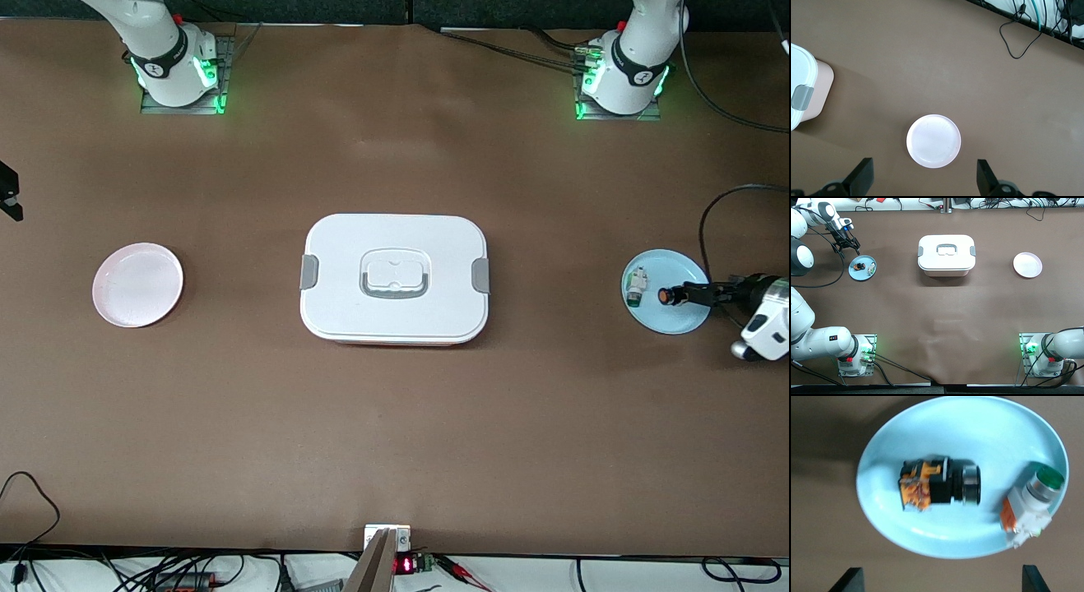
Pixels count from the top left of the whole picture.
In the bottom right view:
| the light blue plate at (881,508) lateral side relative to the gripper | left |
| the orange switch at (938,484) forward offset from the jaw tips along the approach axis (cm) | 5 |
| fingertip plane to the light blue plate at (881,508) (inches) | 4 |
